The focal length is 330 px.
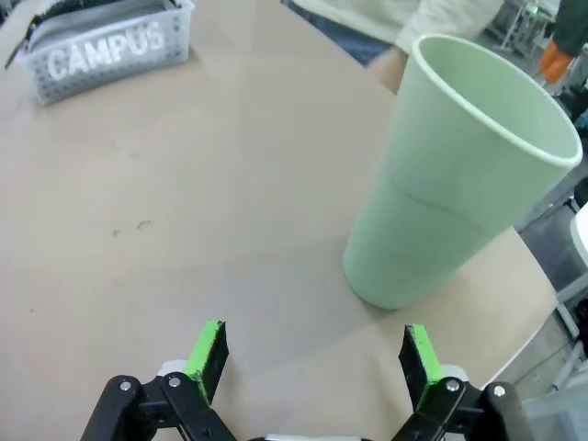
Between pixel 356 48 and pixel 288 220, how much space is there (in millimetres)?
390

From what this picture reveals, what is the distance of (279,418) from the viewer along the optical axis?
0.173 meters

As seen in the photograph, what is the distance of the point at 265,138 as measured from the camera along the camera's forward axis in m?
0.301

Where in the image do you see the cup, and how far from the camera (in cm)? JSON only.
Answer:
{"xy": [449, 183], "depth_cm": 11.6}

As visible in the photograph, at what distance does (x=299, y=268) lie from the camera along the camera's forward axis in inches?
9.11

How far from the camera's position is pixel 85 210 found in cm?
23.2

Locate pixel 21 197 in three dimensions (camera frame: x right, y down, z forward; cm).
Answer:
(-24.8, -2.8, 22.8)

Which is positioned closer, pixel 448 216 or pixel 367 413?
pixel 448 216

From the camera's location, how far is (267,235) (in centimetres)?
24.3

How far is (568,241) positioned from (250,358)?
205.4 cm

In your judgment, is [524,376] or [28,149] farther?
[524,376]

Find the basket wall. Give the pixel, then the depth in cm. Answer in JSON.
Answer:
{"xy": [178, 22], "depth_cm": 30.9}

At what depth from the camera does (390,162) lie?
0.145 metres

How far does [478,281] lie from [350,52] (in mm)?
421

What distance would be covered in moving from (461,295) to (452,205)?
14.8 cm

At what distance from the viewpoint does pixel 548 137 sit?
121 millimetres

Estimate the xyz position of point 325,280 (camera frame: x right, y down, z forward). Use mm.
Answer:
(22, 37, 229)

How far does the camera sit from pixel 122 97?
1.030 feet
